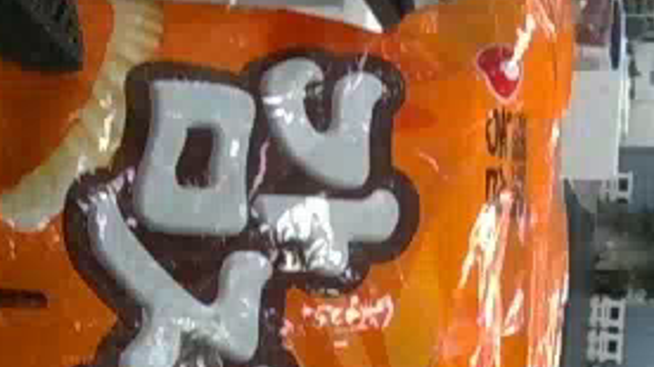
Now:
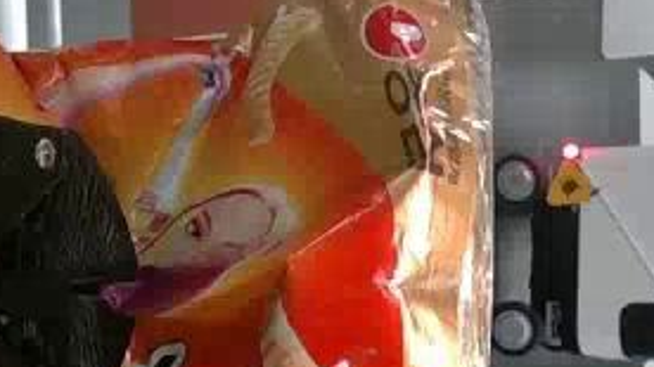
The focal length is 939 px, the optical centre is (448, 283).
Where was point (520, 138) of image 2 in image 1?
hidden
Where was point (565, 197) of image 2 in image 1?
hidden
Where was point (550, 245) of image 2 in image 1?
hidden
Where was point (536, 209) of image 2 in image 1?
hidden
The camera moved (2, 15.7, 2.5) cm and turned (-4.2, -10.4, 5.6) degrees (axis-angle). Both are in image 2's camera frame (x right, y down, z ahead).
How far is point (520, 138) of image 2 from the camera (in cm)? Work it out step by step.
Match in image 1: hidden, so can't triangulate
Estimated depth ≈ 353.7 cm
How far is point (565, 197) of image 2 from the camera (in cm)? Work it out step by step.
Match in image 1: hidden, so can't triangulate
Estimated depth ≈ 315.7 cm
